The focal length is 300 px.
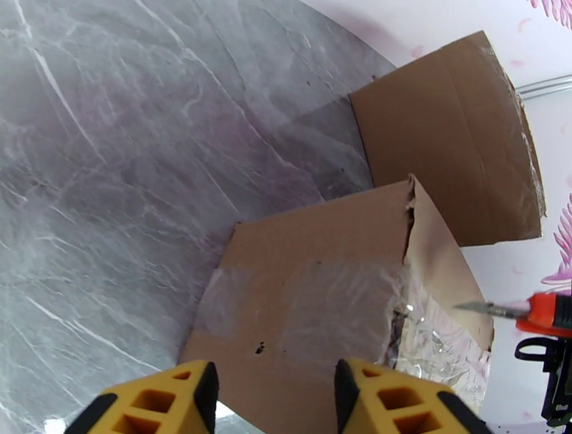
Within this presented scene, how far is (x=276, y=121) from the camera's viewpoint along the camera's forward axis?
11.81 inches

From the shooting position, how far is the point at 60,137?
0.17 m

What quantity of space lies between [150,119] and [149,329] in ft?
0.53

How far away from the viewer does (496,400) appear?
563 millimetres

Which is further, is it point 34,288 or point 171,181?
point 171,181

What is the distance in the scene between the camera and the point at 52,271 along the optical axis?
0.509 feet

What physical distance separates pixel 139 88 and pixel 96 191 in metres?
0.09

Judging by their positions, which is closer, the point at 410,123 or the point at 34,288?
the point at 34,288

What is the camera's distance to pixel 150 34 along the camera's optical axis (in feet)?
0.71

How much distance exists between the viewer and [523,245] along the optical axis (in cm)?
58.0

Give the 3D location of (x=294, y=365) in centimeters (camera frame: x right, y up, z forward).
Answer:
(0.7, -6.4, 12.5)

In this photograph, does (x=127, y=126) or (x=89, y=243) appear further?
(x=127, y=126)

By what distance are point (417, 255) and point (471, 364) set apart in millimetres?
136

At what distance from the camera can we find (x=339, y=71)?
1.298 ft

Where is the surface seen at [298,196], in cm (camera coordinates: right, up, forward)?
(2.0, 2.7, 30.6)

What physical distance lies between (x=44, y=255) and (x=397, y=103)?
1.307 ft

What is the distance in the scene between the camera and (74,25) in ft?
0.55
